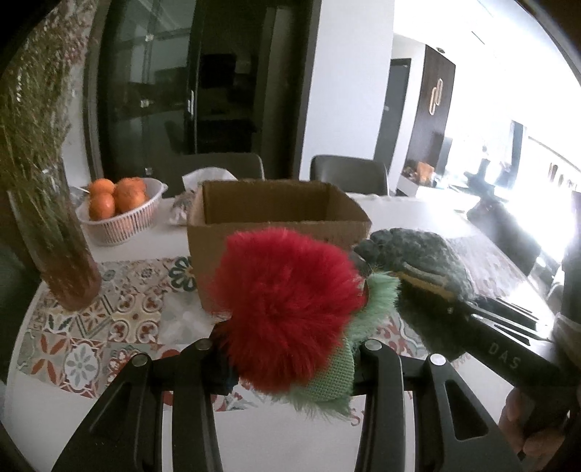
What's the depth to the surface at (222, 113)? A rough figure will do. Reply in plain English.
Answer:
The estimated depth of the surface at (222, 113) from the camera is 134 cm.
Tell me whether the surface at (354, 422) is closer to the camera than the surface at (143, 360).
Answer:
no
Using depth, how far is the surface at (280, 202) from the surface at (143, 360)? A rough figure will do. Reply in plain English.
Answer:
A string stretched from the surface at (280, 202) to the surface at (143, 360) would measure 35 cm.
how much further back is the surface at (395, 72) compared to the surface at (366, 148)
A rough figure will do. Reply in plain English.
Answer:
Behind the surface at (366, 148), at a greater camera distance, sits the surface at (395, 72), by 61 cm.
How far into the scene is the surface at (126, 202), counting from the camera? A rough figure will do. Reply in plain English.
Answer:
The z-distance from the camera to the surface at (126, 202) is 39 cm.
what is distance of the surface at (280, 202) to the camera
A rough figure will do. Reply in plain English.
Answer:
Along the camera's viewing axis, the surface at (280, 202) is 39 cm out.
